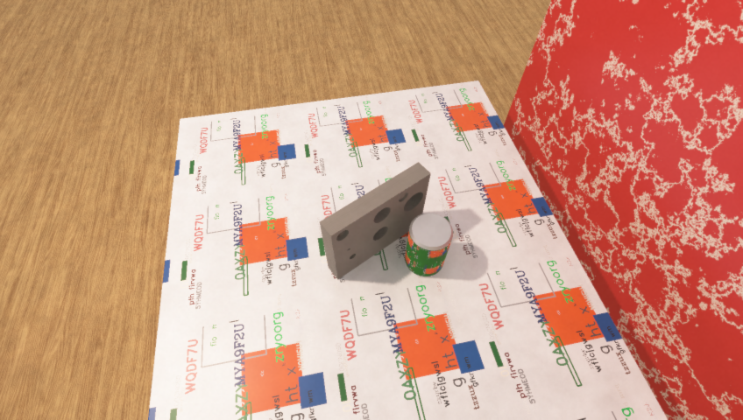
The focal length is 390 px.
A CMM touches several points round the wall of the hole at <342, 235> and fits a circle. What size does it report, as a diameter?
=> ~23 millimetres
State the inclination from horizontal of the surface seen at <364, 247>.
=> ~90°
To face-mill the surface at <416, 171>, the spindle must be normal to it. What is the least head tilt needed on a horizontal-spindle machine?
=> ~90°
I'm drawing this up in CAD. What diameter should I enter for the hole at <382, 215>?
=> ~36 millimetres
